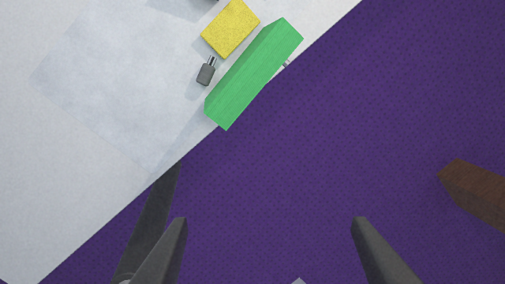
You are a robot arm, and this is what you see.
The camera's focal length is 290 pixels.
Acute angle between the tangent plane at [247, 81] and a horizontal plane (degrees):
0
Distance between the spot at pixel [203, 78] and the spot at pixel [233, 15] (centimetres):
12.9
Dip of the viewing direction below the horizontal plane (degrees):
72
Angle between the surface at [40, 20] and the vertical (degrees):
90
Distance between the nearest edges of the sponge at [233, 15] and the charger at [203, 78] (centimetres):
0.8
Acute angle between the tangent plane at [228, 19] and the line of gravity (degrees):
90
